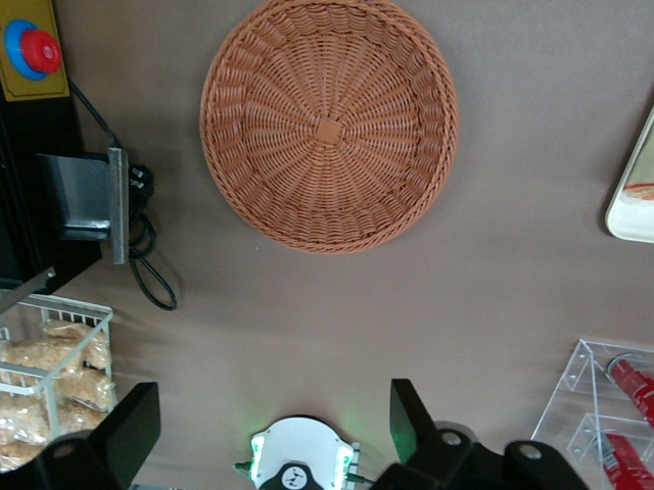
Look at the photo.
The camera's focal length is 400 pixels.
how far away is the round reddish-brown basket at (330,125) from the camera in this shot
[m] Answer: 0.490
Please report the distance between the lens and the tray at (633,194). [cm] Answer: 49.6
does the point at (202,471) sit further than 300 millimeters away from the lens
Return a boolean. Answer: true
